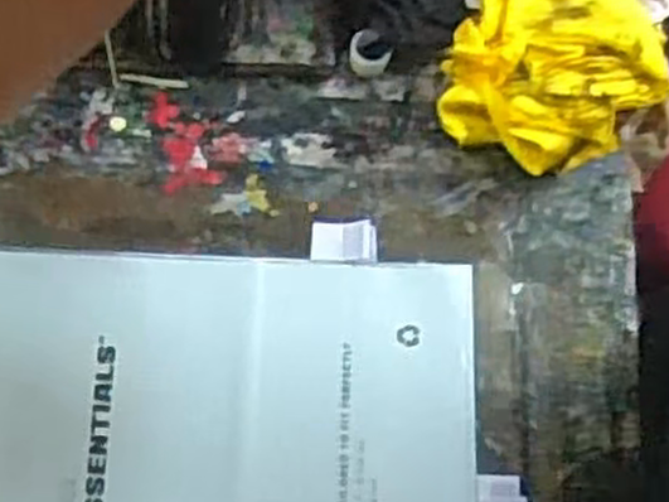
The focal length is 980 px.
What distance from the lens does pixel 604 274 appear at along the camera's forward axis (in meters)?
0.679

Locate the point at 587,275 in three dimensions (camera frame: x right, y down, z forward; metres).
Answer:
(0.164, 0.019, 0.677)

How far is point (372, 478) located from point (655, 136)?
0.373m

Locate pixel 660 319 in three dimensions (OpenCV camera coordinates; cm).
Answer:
(20.5, 4.7, 66.0)

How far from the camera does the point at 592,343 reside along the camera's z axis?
0.660 m

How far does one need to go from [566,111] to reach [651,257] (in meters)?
0.409

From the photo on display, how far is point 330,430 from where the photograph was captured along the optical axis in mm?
615

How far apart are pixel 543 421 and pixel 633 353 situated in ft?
0.243

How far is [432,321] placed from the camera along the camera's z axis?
25.51 inches

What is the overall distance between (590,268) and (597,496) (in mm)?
151

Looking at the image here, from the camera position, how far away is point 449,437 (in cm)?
62.6

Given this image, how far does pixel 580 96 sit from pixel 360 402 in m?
0.235

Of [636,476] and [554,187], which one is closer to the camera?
[636,476]

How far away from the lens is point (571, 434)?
0.636m

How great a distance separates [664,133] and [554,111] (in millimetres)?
197

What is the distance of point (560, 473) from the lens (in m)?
0.625

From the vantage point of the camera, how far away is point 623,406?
25.38 inches

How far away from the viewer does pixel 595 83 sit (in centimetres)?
66.3

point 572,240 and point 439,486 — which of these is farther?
point 572,240

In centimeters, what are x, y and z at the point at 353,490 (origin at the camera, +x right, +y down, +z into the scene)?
(1.2, 14.9, 60.6)
